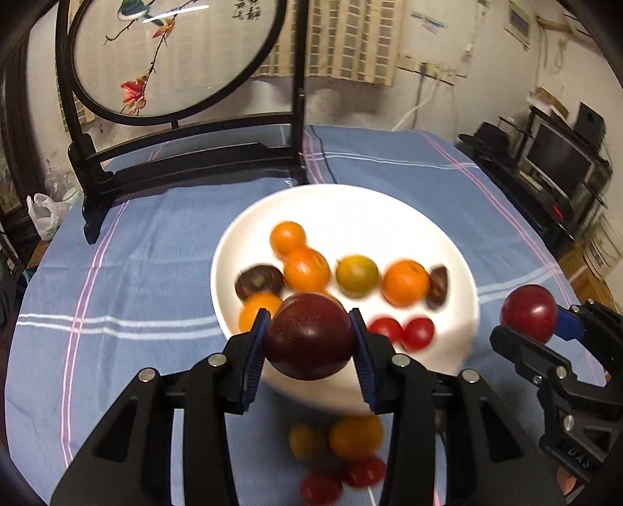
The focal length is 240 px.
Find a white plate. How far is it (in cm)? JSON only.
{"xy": [351, 206], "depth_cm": 28.7}
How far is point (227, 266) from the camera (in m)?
0.204
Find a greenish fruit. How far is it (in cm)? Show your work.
Position in the image: (356, 274)
Edge pixels: (352, 254), (363, 297)
Span in the image = √((363 − 352)² + (297 − 254)²) = 44 px
Physical span ≈ 3.9 cm
Distance = focal length × physical span / span in the image = 240 × 3.9 / 44 = 21.3 cm
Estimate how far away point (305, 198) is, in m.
0.280
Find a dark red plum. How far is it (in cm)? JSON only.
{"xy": [310, 337], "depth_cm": 8.8}
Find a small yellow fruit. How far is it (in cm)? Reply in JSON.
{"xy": [306, 440], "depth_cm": 12.4}
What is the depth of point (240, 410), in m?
0.063
